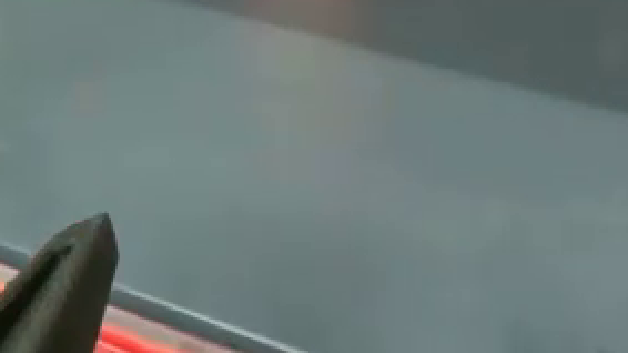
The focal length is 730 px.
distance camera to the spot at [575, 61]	263mm
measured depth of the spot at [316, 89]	255mm
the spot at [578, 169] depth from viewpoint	227mm
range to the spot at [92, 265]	111mm
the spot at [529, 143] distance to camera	236mm
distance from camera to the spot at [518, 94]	252mm
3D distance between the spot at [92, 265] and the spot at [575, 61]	206mm
